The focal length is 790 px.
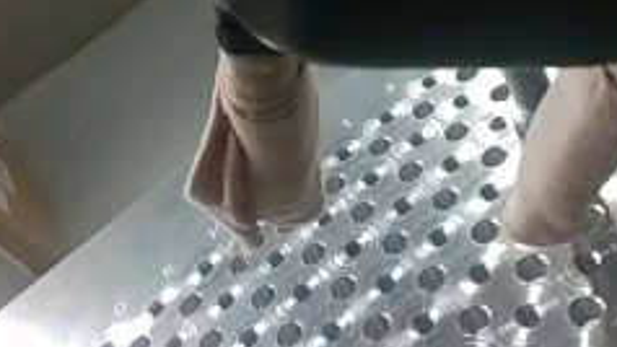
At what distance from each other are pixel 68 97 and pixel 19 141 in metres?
0.17

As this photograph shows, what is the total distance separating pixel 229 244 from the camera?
270 millimetres

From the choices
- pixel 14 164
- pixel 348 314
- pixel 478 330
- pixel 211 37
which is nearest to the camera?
pixel 478 330

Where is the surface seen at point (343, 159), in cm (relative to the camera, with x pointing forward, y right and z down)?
(27.2, 1.2, -0.5)

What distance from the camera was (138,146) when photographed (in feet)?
5.83

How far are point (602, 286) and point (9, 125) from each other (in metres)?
2.21

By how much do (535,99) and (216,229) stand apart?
12.0 cm

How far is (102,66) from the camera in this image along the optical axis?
217.5cm

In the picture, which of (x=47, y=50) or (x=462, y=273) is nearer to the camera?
(x=462, y=273)

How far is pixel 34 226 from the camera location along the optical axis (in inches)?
61.92

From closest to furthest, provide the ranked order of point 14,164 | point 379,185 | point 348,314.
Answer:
point 348,314 → point 379,185 → point 14,164

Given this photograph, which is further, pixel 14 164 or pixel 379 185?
pixel 14 164

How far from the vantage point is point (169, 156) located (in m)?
1.69

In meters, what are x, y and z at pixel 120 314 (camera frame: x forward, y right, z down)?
(0.276, -0.063, 0.048)

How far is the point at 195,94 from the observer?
1.81m

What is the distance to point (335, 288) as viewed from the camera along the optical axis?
23.3cm

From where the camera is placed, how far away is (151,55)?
6.793 feet

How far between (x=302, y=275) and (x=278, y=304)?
1.1 centimetres

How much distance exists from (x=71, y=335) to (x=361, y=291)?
11.3 cm

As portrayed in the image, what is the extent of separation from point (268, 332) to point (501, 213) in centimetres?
7.6

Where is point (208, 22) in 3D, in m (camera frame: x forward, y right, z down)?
(2.048, -0.256, -0.391)

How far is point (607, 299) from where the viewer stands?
0.18m

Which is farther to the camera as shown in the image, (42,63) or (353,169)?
(42,63)
